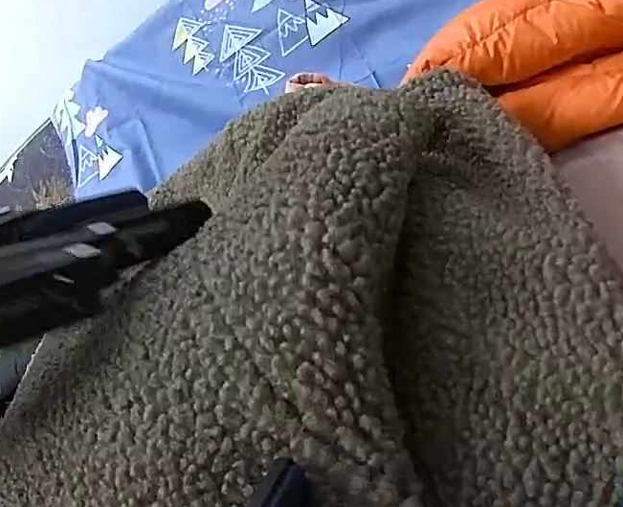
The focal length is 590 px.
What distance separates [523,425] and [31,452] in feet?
0.435

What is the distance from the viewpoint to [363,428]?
0.119m

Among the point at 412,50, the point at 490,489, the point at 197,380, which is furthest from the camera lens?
the point at 412,50

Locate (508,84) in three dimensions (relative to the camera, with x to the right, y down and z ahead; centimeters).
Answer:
(11.0, -10.1, 32.4)

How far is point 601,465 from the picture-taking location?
4.42 inches

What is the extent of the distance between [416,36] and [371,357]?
992 mm

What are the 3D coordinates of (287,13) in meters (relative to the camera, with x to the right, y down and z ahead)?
(-0.068, -0.464, 1.098)

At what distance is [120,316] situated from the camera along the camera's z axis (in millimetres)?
173

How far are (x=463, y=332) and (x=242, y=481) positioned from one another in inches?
2.76

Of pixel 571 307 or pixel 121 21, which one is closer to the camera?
pixel 571 307

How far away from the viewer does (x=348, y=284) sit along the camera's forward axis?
0.463 ft

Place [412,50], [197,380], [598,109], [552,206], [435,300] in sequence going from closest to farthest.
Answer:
1. [197,380]
2. [435,300]
3. [552,206]
4. [598,109]
5. [412,50]

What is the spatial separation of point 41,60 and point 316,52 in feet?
2.575

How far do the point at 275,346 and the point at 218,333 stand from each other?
0.019 m

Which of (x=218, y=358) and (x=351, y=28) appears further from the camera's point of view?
(x=351, y=28)

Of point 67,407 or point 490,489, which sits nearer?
point 490,489

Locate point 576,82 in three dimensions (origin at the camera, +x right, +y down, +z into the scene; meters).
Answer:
(0.140, -0.098, 0.296)

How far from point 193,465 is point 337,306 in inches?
1.90

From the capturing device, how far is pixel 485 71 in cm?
31.5

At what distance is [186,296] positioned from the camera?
162mm

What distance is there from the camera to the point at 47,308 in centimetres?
17.0

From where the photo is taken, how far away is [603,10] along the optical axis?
28.4cm

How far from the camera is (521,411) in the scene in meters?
0.129
